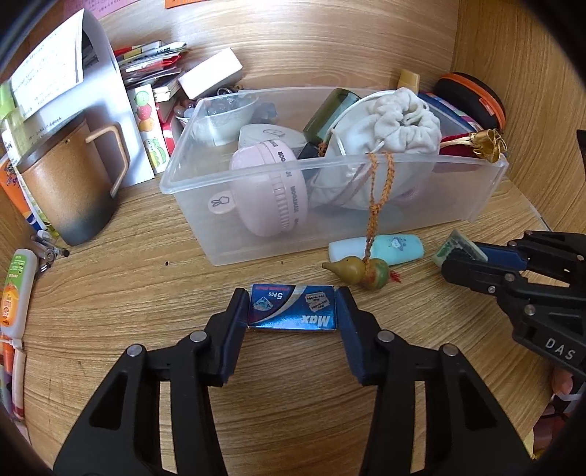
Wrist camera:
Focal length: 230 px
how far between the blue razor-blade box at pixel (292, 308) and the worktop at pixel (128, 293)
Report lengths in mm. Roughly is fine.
121
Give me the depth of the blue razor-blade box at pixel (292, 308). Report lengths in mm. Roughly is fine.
116
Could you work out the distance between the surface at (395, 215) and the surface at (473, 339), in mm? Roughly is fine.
110
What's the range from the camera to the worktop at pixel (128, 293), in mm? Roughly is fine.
129
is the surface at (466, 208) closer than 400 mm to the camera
yes
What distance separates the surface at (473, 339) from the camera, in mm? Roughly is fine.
106
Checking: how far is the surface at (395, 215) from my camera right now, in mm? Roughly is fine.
146
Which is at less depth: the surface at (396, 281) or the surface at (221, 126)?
surface at (396, 281)
